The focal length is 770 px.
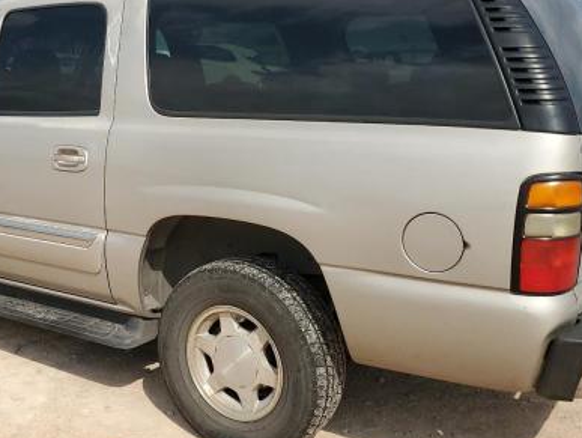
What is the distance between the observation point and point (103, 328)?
3.58 metres

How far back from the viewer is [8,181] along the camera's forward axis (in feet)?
12.2

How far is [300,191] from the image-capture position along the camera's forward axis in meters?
2.89

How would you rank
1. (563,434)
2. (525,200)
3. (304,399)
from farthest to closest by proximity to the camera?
(563,434), (304,399), (525,200)

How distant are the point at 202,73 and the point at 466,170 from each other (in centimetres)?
125

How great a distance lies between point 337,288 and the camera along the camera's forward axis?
2.89 meters

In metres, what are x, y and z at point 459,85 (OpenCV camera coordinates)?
(0.57, -0.45, 2.66)

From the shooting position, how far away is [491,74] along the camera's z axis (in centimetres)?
261

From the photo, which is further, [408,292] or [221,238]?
[221,238]

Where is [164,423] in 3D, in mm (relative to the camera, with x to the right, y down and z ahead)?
(-576, 931, 3520)

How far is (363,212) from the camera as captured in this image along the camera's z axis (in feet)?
9.05

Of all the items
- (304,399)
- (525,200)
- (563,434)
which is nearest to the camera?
(525,200)

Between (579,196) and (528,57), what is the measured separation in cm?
48

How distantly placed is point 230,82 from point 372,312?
1098mm

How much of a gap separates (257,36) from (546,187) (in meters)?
1.28

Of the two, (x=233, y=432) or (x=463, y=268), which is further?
(x=233, y=432)

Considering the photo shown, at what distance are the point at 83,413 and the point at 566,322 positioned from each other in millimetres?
2172

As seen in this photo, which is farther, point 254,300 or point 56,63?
point 56,63

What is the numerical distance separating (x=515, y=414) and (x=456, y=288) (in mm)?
1321

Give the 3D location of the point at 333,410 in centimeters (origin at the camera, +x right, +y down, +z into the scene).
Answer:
(16, 75, 310)

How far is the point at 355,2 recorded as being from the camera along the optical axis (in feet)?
9.54

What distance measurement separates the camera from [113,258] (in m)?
3.44

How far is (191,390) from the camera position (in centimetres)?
331
